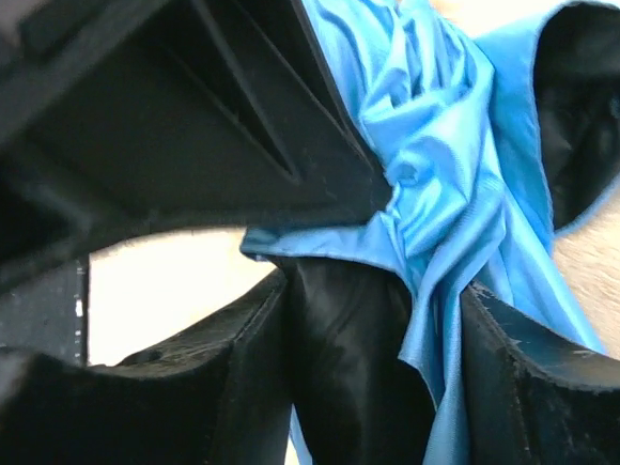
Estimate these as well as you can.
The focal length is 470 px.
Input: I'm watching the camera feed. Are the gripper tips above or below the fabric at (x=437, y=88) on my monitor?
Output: below
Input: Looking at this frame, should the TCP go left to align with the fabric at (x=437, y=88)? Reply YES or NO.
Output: NO
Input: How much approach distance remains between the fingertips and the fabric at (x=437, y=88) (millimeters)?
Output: 30
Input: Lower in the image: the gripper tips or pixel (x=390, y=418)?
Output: pixel (x=390, y=418)
